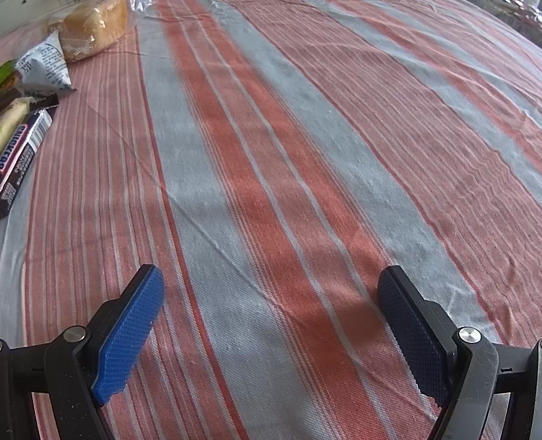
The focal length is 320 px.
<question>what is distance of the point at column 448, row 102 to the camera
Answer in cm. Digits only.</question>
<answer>18.9</answer>
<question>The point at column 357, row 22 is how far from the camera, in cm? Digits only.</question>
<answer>26.3</answer>
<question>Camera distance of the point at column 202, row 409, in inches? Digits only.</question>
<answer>3.8</answer>
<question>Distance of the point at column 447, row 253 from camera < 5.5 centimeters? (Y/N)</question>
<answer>N</answer>
